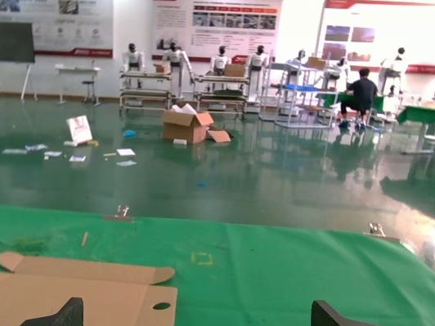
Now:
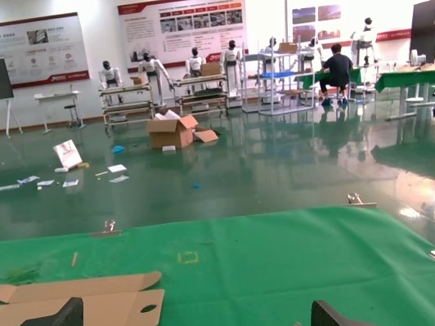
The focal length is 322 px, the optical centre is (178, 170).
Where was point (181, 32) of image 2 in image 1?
[212, 28]
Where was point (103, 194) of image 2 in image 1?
[108, 175]
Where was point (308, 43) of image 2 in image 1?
[337, 62]
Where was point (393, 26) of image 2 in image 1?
[425, 60]
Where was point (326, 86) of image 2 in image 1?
[347, 108]
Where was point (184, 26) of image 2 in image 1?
[216, 23]
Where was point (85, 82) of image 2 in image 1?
[108, 60]
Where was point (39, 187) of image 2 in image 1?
[46, 157]
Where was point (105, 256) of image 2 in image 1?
[117, 242]
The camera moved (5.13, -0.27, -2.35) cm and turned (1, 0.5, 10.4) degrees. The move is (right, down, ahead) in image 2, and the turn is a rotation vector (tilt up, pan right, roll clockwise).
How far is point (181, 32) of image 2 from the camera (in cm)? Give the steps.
Match in image 1: (212, 28)
Lens distortion: small
Without the rotation = (212, 28) rotated by (-1, -0.5, -10.4) degrees = (183, 31)
Parallax in x = 183 - 181 = 2 px, too small to triangulate
Depth by eye: about 673.2 cm
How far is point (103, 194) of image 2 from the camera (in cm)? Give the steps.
Match in image 1: (108, 175)
Lens distortion: small
Without the rotation = (108, 175) rotated by (-1, -0.5, -10.4) degrees = (108, 193)
Parallax in x = 108 - 103 = 5 px, too small to triangulate
Depth by eye: about 333.9 cm
